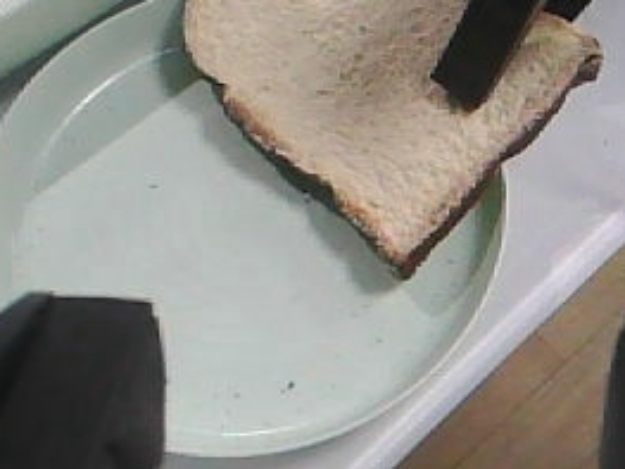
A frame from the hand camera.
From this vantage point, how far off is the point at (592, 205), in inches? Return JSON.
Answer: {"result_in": 16.7}
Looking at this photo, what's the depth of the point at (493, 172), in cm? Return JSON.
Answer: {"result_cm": 40.2}
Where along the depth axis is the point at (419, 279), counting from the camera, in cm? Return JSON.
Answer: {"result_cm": 40.9}
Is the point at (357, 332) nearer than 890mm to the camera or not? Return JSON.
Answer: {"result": true}
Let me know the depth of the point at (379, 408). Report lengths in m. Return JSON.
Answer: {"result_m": 0.380}
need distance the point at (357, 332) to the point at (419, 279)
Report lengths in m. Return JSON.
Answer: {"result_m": 0.029}
